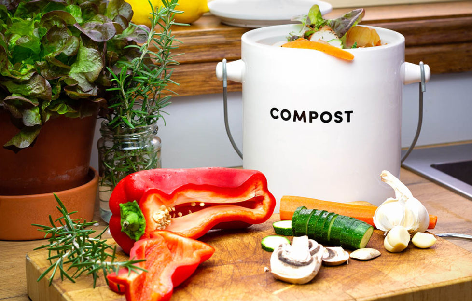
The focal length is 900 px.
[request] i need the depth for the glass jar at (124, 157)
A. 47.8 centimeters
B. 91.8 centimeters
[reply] B
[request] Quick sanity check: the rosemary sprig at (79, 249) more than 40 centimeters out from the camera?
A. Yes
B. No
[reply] A
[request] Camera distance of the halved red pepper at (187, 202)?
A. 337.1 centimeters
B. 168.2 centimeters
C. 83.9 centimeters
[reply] C
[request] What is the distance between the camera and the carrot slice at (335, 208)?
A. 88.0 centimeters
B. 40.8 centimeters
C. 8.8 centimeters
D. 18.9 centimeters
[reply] A
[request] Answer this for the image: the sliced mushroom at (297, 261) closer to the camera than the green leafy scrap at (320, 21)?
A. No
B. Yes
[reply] B
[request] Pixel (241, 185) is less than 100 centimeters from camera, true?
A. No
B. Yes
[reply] B
